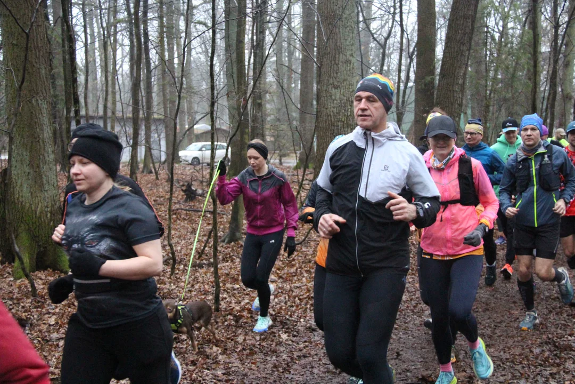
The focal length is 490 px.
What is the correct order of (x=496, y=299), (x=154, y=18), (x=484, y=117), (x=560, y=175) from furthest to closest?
1. (x=484, y=117)
2. (x=154, y=18)
3. (x=496, y=299)
4. (x=560, y=175)

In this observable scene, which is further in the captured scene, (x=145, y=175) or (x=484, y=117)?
(x=145, y=175)

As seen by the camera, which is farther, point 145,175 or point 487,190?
point 145,175

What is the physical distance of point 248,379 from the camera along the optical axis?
4.71 meters

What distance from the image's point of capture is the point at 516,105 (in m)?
20.6

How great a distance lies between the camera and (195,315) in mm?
5340

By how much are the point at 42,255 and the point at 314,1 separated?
865 centimetres

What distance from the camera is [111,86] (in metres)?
28.1

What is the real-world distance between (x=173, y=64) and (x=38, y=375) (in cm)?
1136

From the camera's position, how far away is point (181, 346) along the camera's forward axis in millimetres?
5469

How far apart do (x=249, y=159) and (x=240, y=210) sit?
4.28m

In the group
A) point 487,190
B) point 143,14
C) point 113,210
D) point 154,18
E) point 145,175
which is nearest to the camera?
point 113,210

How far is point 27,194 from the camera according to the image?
7383 mm

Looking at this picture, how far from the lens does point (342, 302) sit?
10.2ft

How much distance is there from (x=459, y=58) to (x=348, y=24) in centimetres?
347

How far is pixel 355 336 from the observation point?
10.1ft

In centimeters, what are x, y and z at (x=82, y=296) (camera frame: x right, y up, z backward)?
(-114, -58, -275)

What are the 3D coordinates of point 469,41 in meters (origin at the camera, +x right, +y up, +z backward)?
(4.22, 3.48, -11.45)

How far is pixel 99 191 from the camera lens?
2.86 m

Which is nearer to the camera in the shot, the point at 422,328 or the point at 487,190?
the point at 487,190

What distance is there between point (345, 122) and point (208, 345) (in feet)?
17.4

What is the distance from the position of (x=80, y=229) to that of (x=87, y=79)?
16.6 m

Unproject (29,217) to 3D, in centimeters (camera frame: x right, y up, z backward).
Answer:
(-389, -39, -741)
